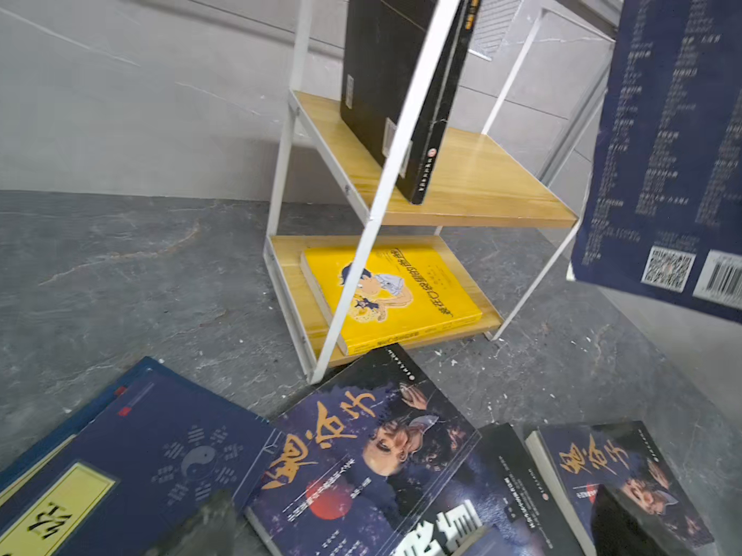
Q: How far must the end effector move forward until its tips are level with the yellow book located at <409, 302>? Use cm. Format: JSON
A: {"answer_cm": 35.0}
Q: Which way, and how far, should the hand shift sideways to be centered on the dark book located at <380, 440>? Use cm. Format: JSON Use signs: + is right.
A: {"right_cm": -3.2}
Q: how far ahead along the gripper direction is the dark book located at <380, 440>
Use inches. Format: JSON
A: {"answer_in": 7.5}
